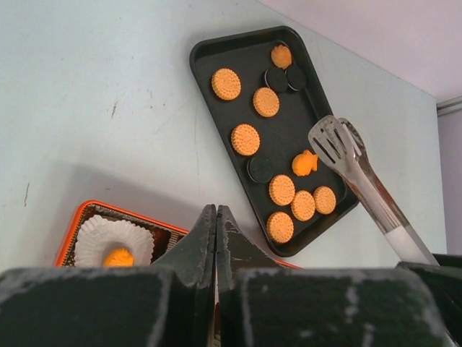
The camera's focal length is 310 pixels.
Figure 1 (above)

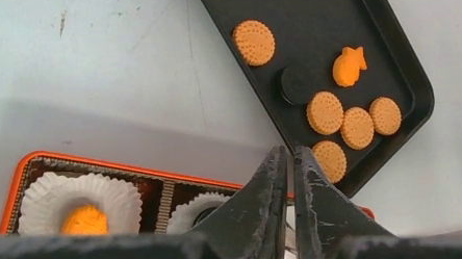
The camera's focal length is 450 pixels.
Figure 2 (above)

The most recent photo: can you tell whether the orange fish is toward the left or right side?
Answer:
Right.
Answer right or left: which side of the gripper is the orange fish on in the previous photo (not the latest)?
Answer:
Right.
